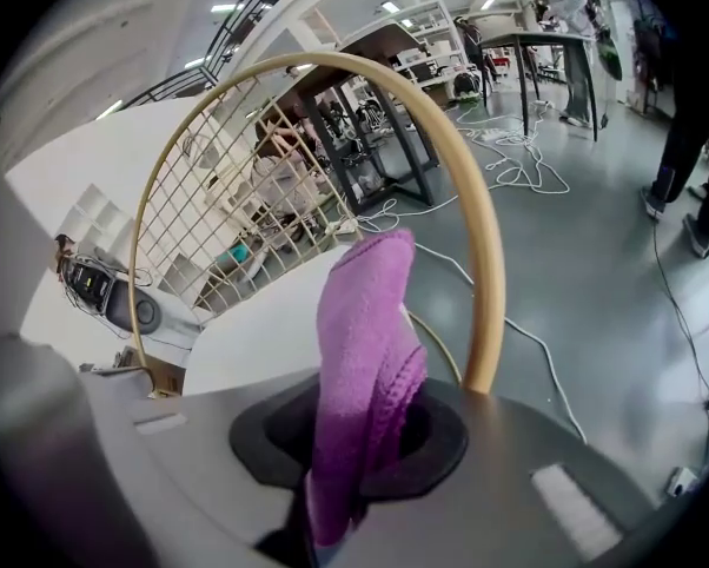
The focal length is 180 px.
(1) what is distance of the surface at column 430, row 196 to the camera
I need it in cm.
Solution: Around 74.4 cm.
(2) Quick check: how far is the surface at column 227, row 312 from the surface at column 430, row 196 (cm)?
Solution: Looks like 88.0 cm.
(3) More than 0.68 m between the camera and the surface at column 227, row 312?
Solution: No
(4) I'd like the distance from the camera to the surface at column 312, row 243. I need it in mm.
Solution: The surface at column 312, row 243 sits about 1147 mm away.
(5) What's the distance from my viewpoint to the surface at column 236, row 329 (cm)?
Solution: I'd say 26.2 cm.
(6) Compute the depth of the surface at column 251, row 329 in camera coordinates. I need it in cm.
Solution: Somewhere near 24.6 cm.
